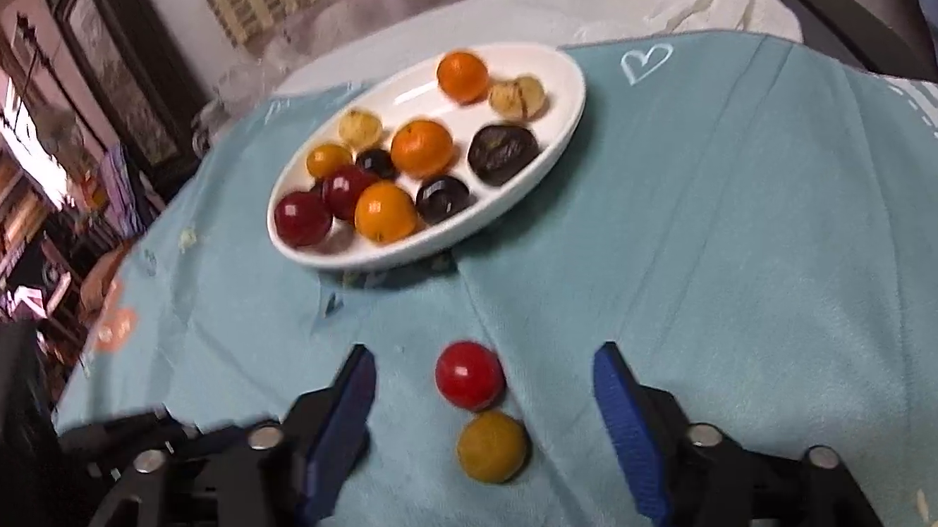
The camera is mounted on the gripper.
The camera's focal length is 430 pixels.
[request] I'm wondering how far the red fruit near 467,371 is from the teal cloth near 800,244. I need it in m. Reply in plain English.
[reply] Best guess: 0.149 metres.
[request] Give me the width of the red fruit near 467,371, please. I need it in m. Reply in plain English.
[reply] Just about 0.030 metres.
[request] Which object, the red fruit near 467,371 or the white oval plate near 412,94, has more distance to the camera? Reply in plain English.
[reply] The white oval plate sits farther back.
[request] Range to the teal cloth near 800,244? I need it in m. Reply in plain English.
[reply] About 0.145 metres from the camera.
